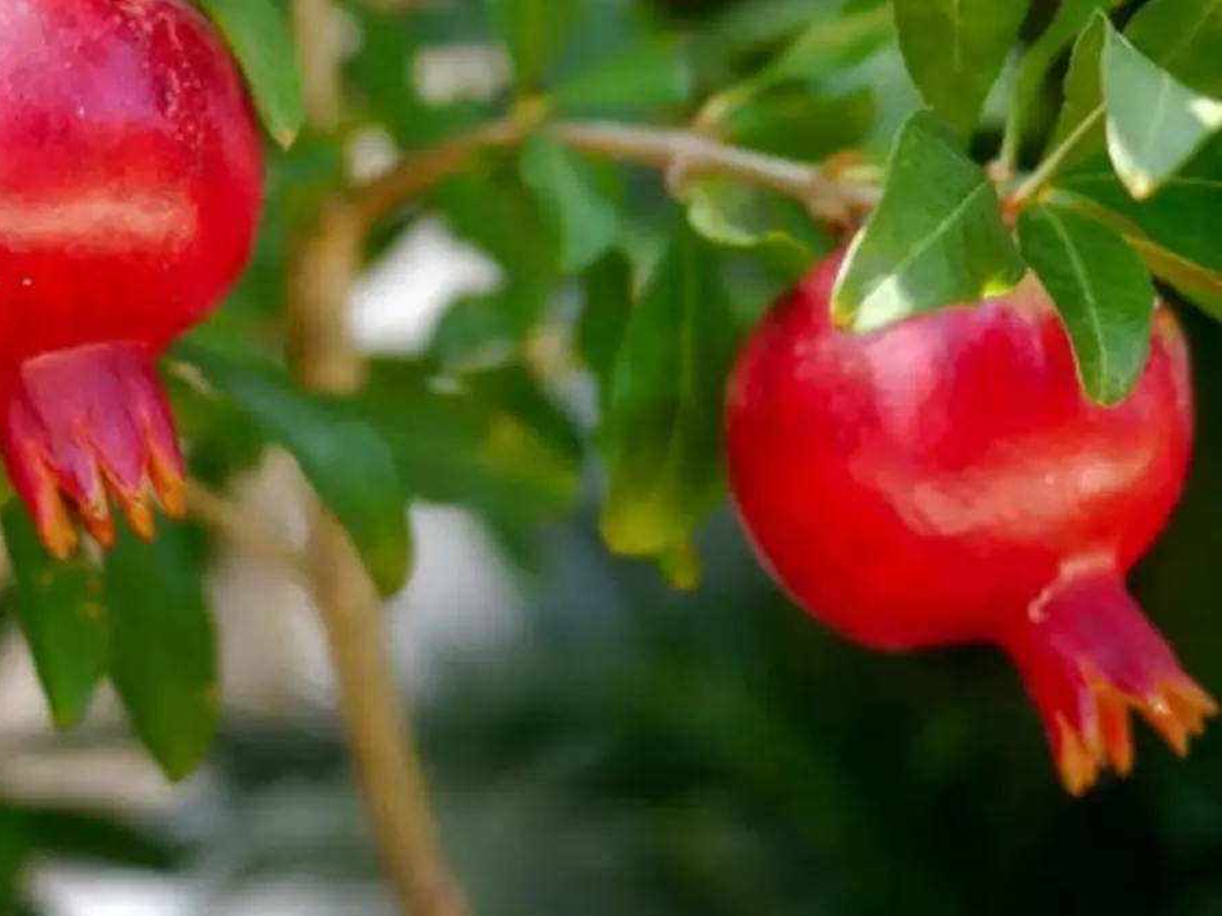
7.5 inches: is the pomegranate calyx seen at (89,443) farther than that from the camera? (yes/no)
Yes.
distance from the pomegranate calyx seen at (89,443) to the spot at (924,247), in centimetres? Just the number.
10.9
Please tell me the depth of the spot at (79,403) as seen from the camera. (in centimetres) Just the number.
36.6
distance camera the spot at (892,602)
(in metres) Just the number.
0.390
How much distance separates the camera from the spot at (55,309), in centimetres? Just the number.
35.9
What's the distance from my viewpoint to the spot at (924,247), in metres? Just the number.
0.359
